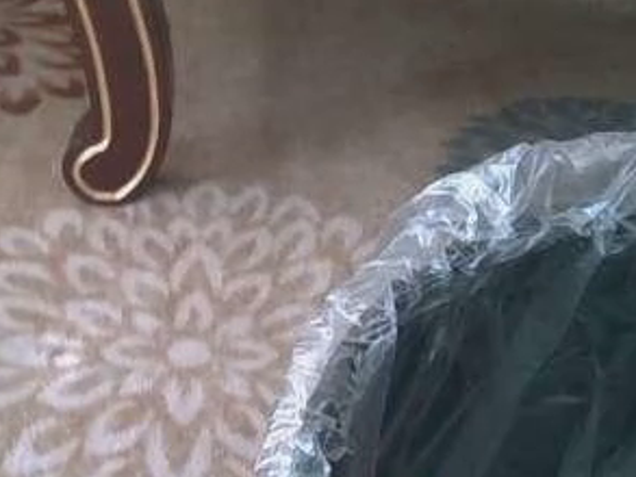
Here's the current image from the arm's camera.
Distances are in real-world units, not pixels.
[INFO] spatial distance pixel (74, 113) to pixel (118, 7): 9.8 in
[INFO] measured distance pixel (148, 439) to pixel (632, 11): 38.3 in
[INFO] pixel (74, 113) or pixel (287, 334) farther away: Pixel (74, 113)
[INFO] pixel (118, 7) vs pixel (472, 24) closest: Pixel (118, 7)
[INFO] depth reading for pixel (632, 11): 48.8 in
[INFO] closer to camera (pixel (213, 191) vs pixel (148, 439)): Pixel (148, 439)
